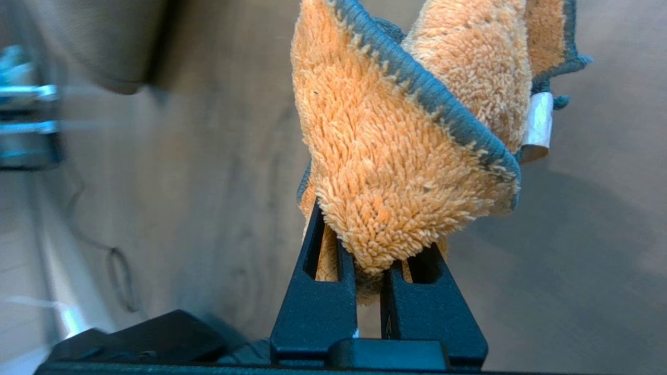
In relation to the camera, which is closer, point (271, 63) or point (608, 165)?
point (608, 165)

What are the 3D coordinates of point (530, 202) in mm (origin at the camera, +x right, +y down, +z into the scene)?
(129, 8, 222)

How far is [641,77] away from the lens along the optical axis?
170mm

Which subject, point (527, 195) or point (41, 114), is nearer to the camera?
point (527, 195)

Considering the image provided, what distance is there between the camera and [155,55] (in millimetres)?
548

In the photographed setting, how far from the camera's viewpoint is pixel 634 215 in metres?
0.185

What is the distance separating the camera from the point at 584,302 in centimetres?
21.3

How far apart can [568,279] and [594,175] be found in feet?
0.230

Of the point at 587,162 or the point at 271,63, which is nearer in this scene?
the point at 587,162

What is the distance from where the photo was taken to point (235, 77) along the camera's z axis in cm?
42.5

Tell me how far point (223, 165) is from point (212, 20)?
0.194 meters

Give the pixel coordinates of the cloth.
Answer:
(395, 151)

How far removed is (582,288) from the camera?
0.212 m

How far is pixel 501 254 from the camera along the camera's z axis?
24.5 centimetres

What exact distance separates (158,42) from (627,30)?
57.8cm

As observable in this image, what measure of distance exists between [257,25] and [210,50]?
0.355 ft

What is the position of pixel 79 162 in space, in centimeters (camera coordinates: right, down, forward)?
(-79.0, -9.0, 104.1)

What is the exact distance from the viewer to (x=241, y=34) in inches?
15.53
